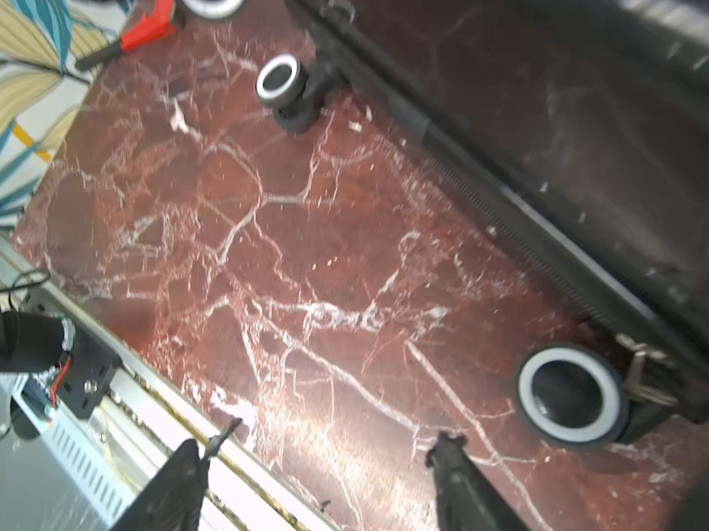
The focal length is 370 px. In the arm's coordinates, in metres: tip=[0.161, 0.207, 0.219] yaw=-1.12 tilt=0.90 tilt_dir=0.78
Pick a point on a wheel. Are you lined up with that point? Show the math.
Wheel: at (571, 398)
Going straight down, the gripper lands at: (423, 421)
Gap right in the image: about 0.087 m
Gap up in the image: about 0.015 m
Image right, in the arm's axes = (cos(yaw), sin(yaw)) = (cos(-1.12), sin(-1.12)) = (0.436, -0.900)
Image up, in the arm's axes = (-sin(yaw), cos(yaw)) = (0.900, 0.436)
Move = gap right * image right + gap up * image up = 0.087 * (0.436, -0.900) + 0.015 * (0.900, 0.436) = (0.051, -0.072) m
New position = tip + move = (0.161, 0.207) + (0.051, -0.072) = (0.212, 0.135) m
Length of the move = sqrt(0.051^2 + (-0.072)^2) = 0.088 m
Lined up (within 0.02 m)? 0.088 >= 0.02, so no
